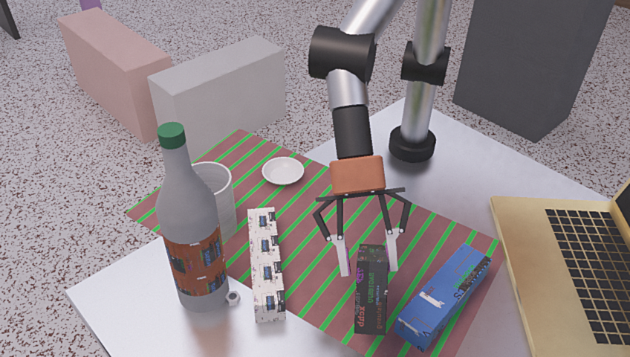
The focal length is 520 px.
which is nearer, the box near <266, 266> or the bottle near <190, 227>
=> bottle
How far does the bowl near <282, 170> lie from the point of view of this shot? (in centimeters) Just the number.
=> 99.3
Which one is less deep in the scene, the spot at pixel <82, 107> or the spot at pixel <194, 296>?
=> spot at pixel <194, 296>
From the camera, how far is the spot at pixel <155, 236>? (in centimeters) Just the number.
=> 178.1
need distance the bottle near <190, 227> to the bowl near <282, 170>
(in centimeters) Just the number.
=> 37.2
